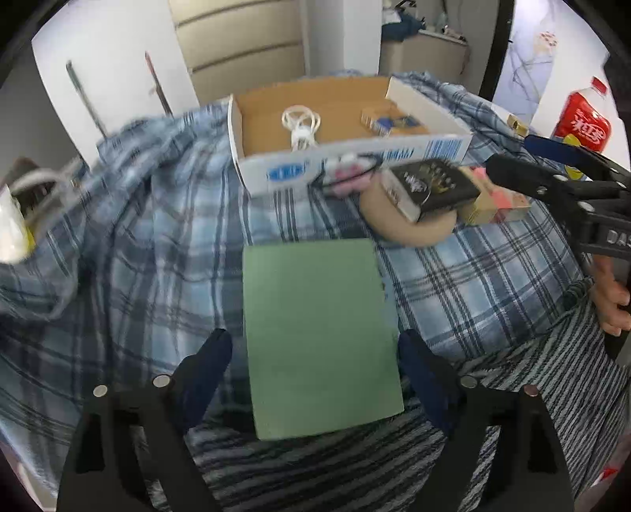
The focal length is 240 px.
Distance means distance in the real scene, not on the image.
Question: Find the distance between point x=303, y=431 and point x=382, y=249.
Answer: 5.1 in

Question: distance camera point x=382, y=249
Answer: 6.7 in

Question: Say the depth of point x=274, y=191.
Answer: 7.9 in

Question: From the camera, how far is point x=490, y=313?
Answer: 5.6 in

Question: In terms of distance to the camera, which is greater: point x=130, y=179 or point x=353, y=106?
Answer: Point x=353, y=106

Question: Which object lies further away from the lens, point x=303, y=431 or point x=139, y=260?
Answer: Point x=139, y=260

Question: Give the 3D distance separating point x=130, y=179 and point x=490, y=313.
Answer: 15.0 in

